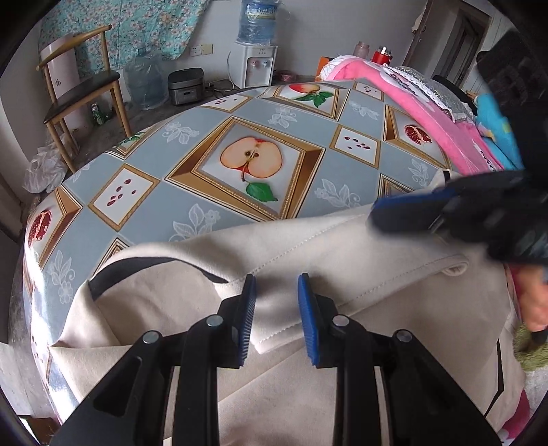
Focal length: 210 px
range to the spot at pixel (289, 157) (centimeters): 22.4
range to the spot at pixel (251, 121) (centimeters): 25.6
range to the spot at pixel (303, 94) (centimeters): 30.6
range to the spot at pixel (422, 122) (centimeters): 33.3
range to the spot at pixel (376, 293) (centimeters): 11.4
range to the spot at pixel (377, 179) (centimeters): 21.8
